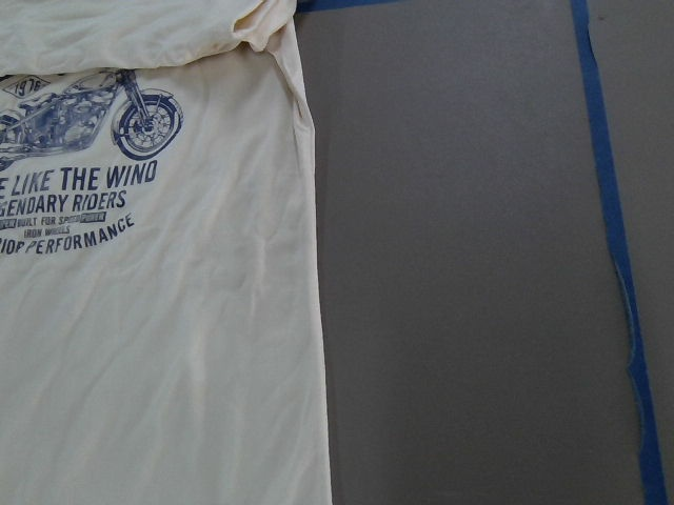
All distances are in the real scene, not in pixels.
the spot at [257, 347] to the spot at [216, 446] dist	2.2 inches
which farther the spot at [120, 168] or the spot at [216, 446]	the spot at [120, 168]
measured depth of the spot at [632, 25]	12.0 inches
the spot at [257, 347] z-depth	10.9 inches
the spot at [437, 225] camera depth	11.2 inches
